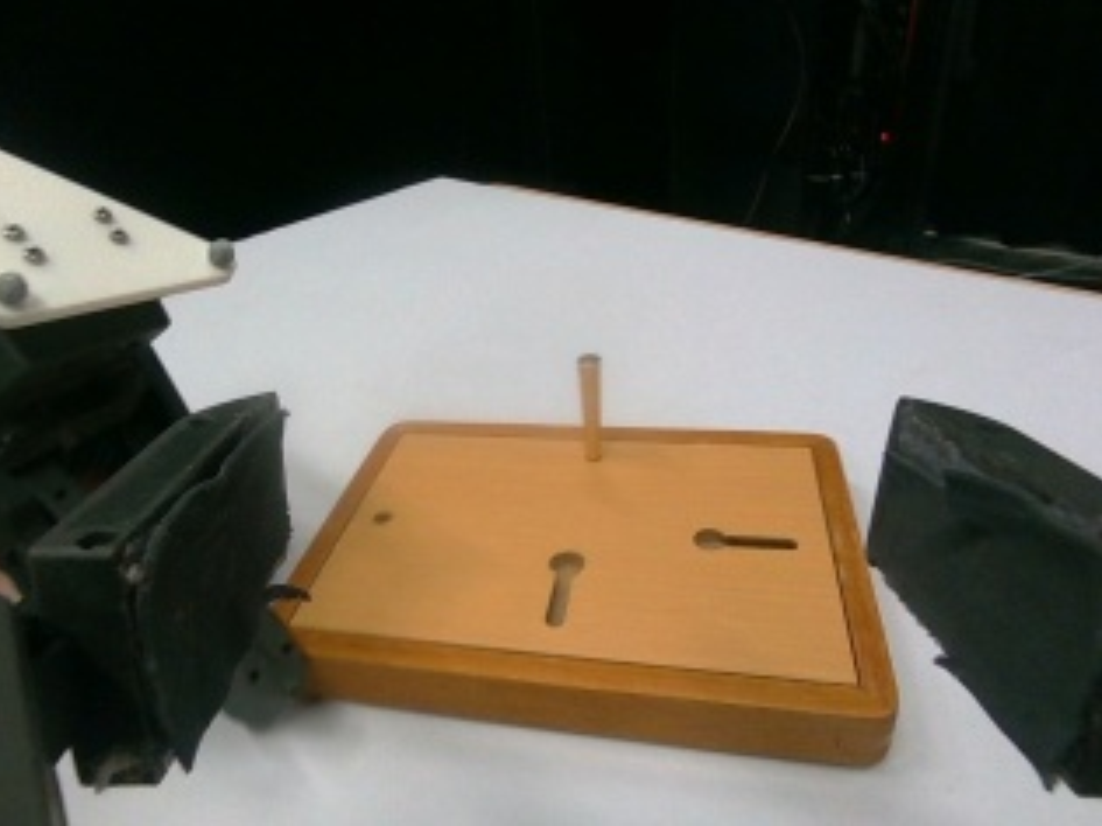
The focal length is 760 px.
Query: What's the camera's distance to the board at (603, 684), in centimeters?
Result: 19.2
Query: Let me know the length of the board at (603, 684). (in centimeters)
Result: 17.0
